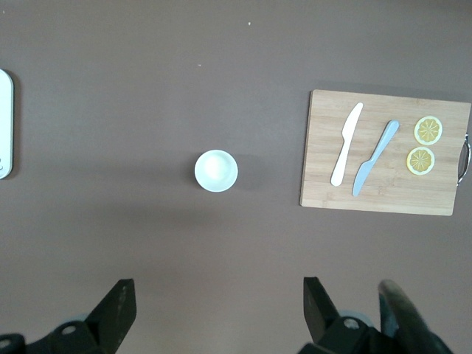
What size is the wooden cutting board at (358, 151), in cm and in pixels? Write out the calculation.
Actual span ≈ 32.0 cm
Opposite edges: (305, 147), (458, 161)
Span in the image = √((458 - 305)² + (161 - 147)²) = 154 px
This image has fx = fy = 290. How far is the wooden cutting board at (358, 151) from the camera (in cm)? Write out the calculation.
Depth = focal length × actual span / span in the image = 290 × 32.0 / 154 = 60.3 cm
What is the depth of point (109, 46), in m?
0.557
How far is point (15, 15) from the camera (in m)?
0.547
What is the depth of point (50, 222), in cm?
59.7
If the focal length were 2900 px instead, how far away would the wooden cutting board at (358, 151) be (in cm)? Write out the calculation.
Depth = focal length × actual span / span in the image = 2900 × 32.0 / 154 = 602.6 cm
